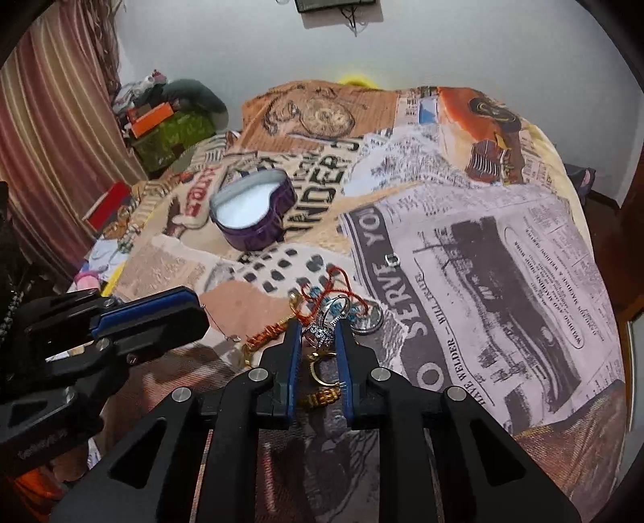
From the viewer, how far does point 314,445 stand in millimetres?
89

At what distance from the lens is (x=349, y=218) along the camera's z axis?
0.20m

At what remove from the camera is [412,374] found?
0.360 feet

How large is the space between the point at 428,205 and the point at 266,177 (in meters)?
0.20

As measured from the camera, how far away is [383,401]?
69mm

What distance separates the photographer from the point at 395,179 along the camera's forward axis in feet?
0.82

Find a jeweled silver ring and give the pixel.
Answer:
(320, 330)

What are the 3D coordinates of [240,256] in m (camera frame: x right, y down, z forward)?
(-0.077, -0.010, 0.253)

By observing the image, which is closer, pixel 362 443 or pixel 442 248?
pixel 362 443

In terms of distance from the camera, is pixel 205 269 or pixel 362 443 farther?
pixel 205 269

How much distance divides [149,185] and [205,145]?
32.4 cm

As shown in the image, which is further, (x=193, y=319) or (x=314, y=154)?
(x=314, y=154)

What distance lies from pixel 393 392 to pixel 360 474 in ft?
0.14

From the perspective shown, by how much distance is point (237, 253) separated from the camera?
25.8 centimetres

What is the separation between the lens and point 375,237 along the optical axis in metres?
0.18

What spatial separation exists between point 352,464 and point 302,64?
1564 mm

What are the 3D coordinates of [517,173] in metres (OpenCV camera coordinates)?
(0.363, -0.165, 0.308)

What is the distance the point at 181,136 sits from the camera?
127.1 centimetres
